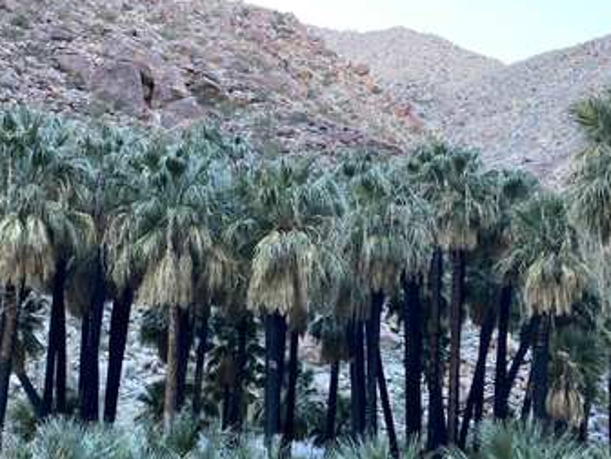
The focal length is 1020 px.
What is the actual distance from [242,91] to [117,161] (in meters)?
41.2

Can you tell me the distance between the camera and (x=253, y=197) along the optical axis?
27.3 meters

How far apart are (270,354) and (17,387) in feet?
50.2

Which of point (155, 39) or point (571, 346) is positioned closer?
point (571, 346)

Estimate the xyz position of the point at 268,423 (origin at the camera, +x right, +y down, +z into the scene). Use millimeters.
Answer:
(-952, 4960, 25798)

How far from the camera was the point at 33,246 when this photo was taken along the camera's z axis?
23.1 metres

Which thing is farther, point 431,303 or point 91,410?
point 431,303

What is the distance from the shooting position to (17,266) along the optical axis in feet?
76.1

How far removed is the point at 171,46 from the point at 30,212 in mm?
46919

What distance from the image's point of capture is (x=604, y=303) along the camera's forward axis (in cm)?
3238

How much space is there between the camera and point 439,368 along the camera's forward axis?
3043cm

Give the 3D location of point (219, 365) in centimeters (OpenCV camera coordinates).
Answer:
(-303, 478, 3564)

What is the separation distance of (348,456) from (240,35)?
212ft

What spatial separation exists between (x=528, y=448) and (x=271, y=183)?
33.8 feet

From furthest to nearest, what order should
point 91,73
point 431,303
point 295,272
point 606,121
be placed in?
point 91,73
point 431,303
point 295,272
point 606,121

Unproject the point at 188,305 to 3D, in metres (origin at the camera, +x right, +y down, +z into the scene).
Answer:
(-2.92, 1.90, 25.44)

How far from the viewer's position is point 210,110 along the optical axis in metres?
63.4

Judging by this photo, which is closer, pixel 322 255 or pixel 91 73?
pixel 322 255

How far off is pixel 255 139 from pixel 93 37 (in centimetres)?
1197

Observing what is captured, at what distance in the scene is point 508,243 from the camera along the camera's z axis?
1206 inches

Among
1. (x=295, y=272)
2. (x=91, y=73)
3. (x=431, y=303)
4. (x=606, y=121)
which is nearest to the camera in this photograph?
(x=606, y=121)

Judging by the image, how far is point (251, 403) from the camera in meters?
36.8

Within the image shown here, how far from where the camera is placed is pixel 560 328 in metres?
36.1
